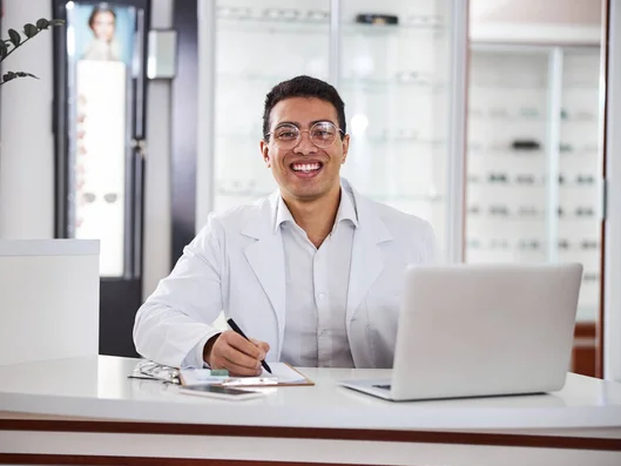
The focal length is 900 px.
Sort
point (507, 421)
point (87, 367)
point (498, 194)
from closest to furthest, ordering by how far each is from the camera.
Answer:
1. point (507, 421)
2. point (87, 367)
3. point (498, 194)

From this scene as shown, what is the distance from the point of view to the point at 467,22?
471 cm

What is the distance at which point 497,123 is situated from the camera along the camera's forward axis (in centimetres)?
658

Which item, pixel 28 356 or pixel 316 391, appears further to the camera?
pixel 28 356

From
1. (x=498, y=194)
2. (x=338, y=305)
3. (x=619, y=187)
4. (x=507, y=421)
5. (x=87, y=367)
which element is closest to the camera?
(x=507, y=421)

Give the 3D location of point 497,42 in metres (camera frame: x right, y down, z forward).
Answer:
(1.32, -1.34, 6.40)

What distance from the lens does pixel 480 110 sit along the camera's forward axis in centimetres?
657

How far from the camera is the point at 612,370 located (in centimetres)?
442

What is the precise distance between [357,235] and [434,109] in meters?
2.63

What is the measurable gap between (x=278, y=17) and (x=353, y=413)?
3550mm

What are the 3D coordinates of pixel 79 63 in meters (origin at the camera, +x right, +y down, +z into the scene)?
(-1.16, -0.85, 4.51)

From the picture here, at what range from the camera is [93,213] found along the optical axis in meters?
4.58

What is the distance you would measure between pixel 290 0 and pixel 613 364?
2470mm

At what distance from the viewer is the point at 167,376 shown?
6.12 feet

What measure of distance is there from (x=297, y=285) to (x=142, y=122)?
235 cm

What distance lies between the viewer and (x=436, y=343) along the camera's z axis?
1.57 metres

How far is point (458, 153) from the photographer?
186 inches

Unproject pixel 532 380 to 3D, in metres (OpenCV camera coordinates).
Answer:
(0.41, 0.28, 1.68)

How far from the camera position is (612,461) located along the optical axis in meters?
1.63

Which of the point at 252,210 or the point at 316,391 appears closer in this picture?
the point at 316,391

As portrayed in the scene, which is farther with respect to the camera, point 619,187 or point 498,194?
point 498,194

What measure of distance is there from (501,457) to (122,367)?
2.86ft

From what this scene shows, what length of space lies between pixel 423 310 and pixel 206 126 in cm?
319
